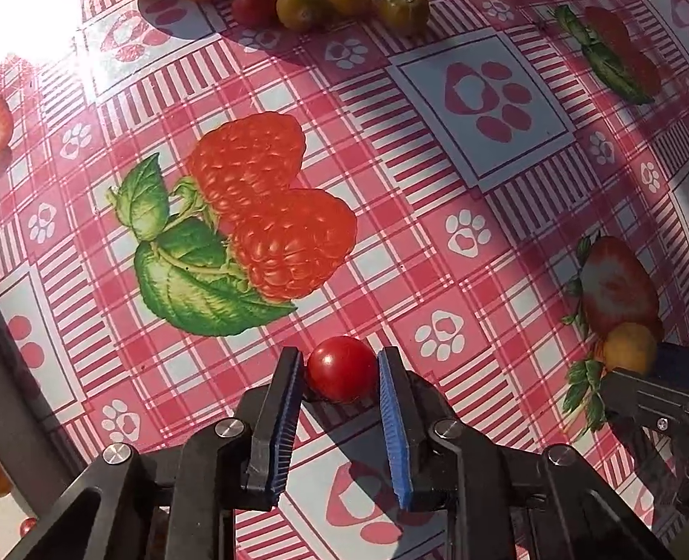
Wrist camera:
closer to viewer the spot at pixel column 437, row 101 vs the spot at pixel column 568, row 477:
spot at pixel column 568, row 477
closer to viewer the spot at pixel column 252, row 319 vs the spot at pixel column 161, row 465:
spot at pixel column 161, row 465
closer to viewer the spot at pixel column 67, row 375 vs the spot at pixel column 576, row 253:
spot at pixel column 67, row 375
